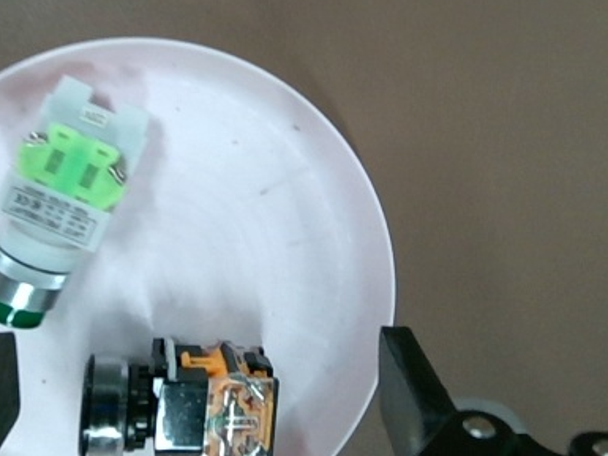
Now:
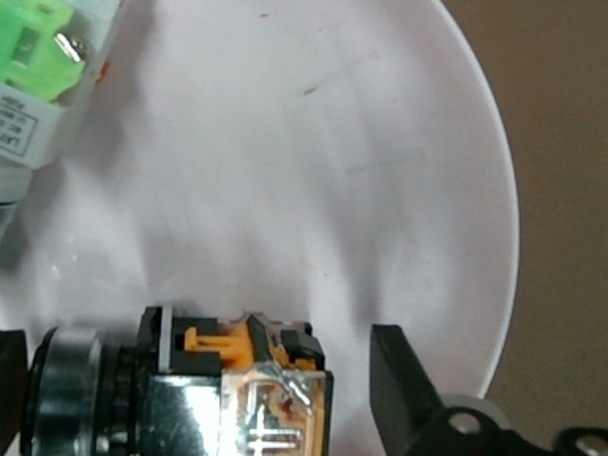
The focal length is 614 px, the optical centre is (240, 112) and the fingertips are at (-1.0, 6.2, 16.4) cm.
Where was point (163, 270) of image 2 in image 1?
[163, 313]
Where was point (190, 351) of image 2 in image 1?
[186, 367]
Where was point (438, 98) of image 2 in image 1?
[345, 199]
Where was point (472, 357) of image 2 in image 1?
[368, 368]
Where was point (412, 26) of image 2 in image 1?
[330, 153]
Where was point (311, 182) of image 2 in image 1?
[264, 252]
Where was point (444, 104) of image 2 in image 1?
[349, 203]
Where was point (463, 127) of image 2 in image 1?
[361, 218]
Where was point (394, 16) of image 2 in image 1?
[318, 146]
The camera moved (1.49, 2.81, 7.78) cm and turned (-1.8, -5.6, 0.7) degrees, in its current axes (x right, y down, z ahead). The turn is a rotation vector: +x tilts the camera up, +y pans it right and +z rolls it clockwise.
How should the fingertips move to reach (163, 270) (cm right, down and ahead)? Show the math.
Same point in image 1: (163, 313)
Lens distortion: small
Corrected for the turn = (163, 313) rotated by (1.8, 5.6, -0.7) degrees = (226, 291)
Disparity in x = 226 − 163 = 63 px
Pixels from centre = 226 − 240 = -14 px
Depth = (focal length × move right − pixels from centre × move ahead) ÷ disparity = (614 × 1.49 − (-14) × 7.78) ÷ 63 = (914.86 − (-108.92)) ÷ 63 = 1023.78 ÷ 63 = 16.3 cm
Right of the camera = (x − centre x) × depth ÷ focal length = (163 − 240) × 16.3 ÷ 614 = -2.0 cm
Down from the camera = (y − centre y) × depth ÷ focal length = (270 − 112) × 16.3 ÷ 614 = 4.2 cm
Offset = (right, down, depth) − fingertips = (-2.0, 4.2, 16.3) − (-1.0, 6.2, 16.4) = (-1.0, -2.0, -0.1) cm
Between the fingers? no
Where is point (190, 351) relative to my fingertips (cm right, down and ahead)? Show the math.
Same point in image 1: (186, 367)
Lens distortion: small
Corrected for the turn = (186, 367) rotated by (1.8, 5.6, -0.7) degrees = (249, 344)
Disparity in x = 249 − 190 = 59 px
Pixels from centre = 249 − 240 = 9 px
Depth = (focal length × move right − pixels from centre × move ahead) ÷ disparity = (614 × 1.49 − 9 × 7.78) ÷ 59 = (914.86 − 70.02) ÷ 59 = 844.84 ÷ 59 = 14.3 cm
Right of the camera = (x − centre x) × depth ÷ focal length = (190 − 240) × 14.3 ÷ 614 = -1.2 cm
Down from the camera = (y − centre y) × depth ÷ focal length = (351 − 112) × 14.3 ÷ 614 = 5.6 cm
Offset = (right, down, depth) − fingertips = (-1.2, 5.6, 14.3) − (-1.0, 6.2, 16.4) = (-0.2, -0.6, -2.1) cm
Between the fingers? yes
